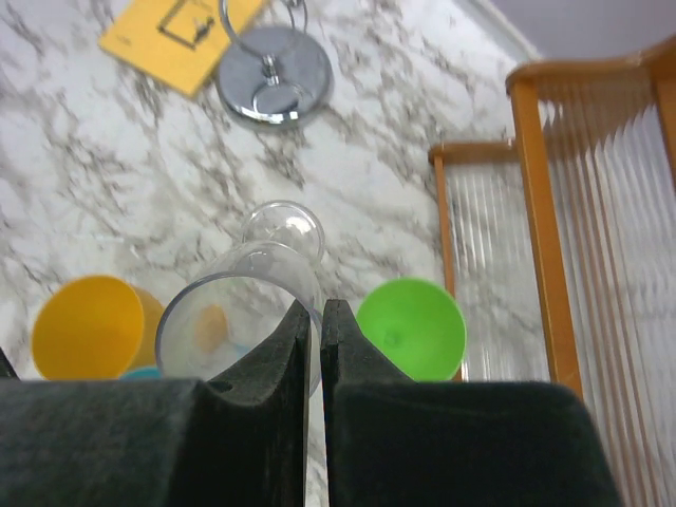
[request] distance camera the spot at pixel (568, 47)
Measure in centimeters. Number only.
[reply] 51.6
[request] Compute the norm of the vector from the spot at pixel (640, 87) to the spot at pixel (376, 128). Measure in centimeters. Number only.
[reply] 26.9
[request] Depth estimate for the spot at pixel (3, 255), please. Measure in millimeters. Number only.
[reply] 481
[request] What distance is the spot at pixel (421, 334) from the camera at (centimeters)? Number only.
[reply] 36.9
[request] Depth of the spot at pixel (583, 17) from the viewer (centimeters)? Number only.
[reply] 47.8
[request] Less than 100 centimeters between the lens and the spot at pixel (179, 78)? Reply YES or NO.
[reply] YES
